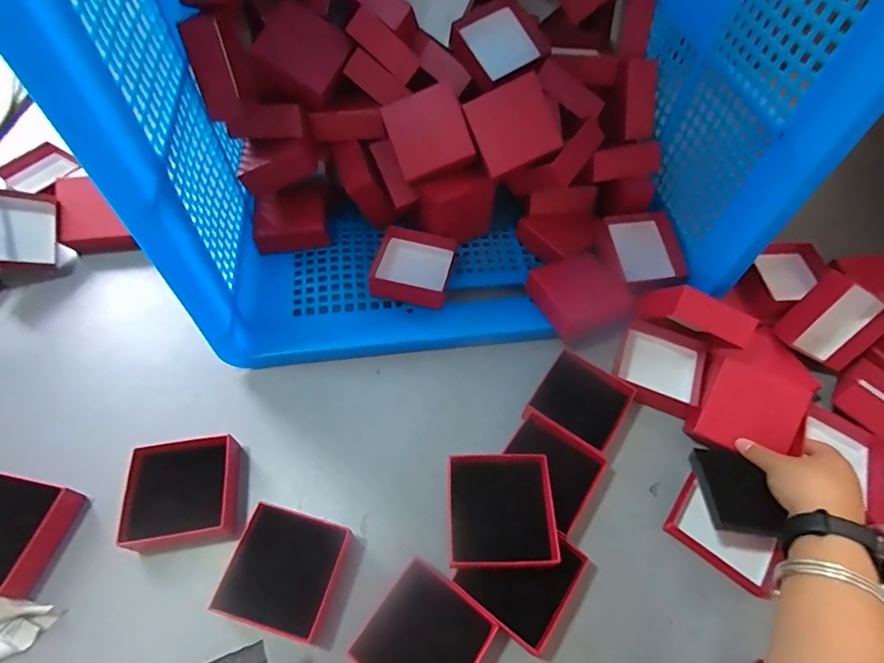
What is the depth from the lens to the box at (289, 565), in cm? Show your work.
Opposite edges: (303, 513), (259, 629)
True size across the view: about 10.9 cm
Size in pixels = sqrt((303 - 259)^2 + (629 - 513)^2) = 124 px
Focal length: about 470 px
Depth = focal length * true size / size in pixels = 470 * 10.9 / 124 = 41.3 cm
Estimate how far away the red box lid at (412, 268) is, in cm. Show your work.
Opposite edges: (373, 259), (449, 277)
True size across the view: about 9.4 cm
Size in pixels = sqrt((449 - 373)^2 + (277 - 259)^2) = 78 px
Depth = focal length * true size / size in pixels = 470 * 9.4 / 78 = 56.6 cm
